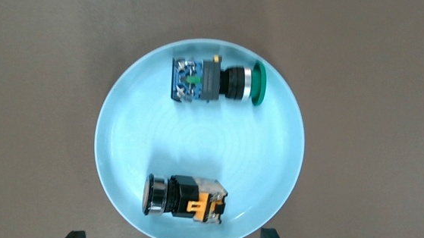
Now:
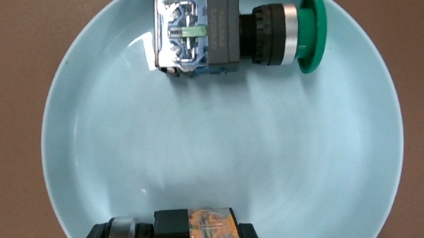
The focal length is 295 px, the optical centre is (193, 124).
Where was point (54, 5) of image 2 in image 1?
[103, 48]
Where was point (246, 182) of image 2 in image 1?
[216, 166]
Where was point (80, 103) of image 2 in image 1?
[117, 113]
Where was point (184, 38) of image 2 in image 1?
[188, 82]
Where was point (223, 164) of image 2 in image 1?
[203, 155]
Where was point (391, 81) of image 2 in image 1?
[299, 114]
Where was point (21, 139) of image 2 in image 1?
[74, 133]
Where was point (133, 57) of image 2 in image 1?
[152, 87]
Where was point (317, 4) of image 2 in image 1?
[261, 69]
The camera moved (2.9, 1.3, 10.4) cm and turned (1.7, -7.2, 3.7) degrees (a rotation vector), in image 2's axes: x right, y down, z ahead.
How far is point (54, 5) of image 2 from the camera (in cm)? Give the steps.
In image 1: (103, 48)
Lens distortion: small
Without the rotation = (103, 48) rotated by (-1.7, 7.2, -3.7) degrees = (138, 64)
Shift in x = 138 − 54 = 84 px
Pixels from centre = 138 − 193 = -55 px
Depth = (focal length × move right − pixels from centre × move ahead) ÷ shift = (295 × 2.9 − (-55) × 10.4) ÷ 84 = (855.5 − (-572)) ÷ 84 = 1427.5 ÷ 84 = 17.0 cm
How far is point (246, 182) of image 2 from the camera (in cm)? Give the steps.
In image 1: (216, 166)
Lens distortion: small
Without the rotation = (216, 166) rotated by (-1.7, 7.2, -3.7) degrees = (257, 173)
Shift in x = 257 − 246 = 11 px
Pixels from centre = 257 − 193 = 64 px
Depth = (focal length × move right − pixels from centre × move ahead) ÷ shift = (295 × 2.9 − 64 × 10.4) ÷ 11 = (855.5 − 665.6) ÷ 11 = 189.9 ÷ 11 = 17.3 cm
